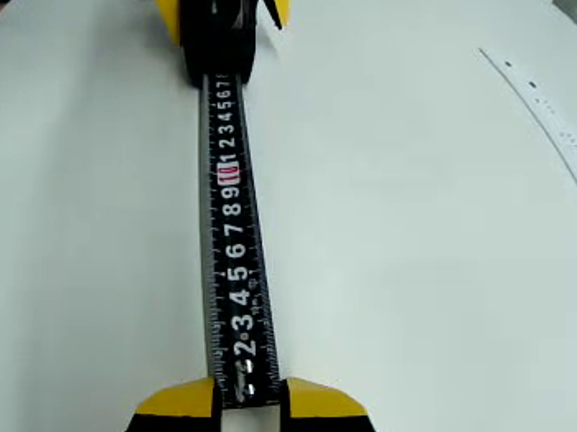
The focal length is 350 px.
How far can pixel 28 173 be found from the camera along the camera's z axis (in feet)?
0.539

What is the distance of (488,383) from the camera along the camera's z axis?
0.441 feet

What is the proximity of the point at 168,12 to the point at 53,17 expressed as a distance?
0.212 metres

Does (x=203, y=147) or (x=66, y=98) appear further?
(x=66, y=98)

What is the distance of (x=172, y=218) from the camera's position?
0.161m

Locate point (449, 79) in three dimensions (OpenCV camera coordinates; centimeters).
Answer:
(13.6, -11.2, 25.4)

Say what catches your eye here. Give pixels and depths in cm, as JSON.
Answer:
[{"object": "blade", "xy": [236, 254], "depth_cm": 13.7}]

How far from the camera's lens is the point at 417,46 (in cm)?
27.6

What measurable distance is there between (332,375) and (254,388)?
1.48 inches

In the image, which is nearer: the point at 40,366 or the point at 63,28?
the point at 40,366

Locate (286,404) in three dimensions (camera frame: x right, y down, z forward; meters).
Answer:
(0.000, 0.058, 0.097)

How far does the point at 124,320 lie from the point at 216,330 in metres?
0.046

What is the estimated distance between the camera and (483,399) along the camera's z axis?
13.0 centimetres

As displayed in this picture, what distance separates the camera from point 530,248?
17.7cm

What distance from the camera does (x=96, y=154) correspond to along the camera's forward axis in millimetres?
176

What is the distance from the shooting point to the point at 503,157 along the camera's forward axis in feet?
0.703

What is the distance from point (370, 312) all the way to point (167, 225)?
0.102 m

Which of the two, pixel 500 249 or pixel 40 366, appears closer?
pixel 40 366
